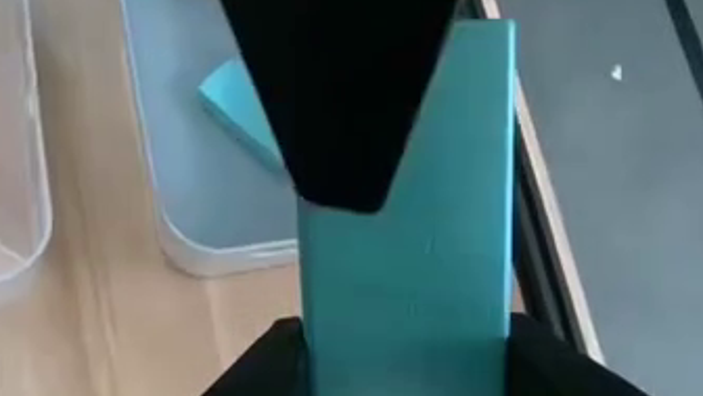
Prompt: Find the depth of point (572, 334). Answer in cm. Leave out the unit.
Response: 39.7

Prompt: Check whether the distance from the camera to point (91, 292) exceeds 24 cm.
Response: yes

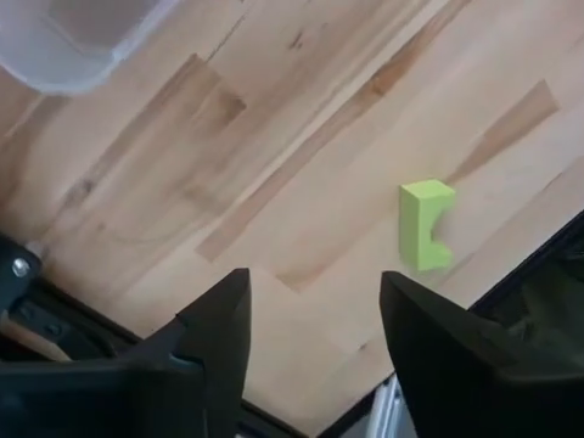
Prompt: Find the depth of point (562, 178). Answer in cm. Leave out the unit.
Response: 33.1

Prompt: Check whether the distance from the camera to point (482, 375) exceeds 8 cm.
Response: no

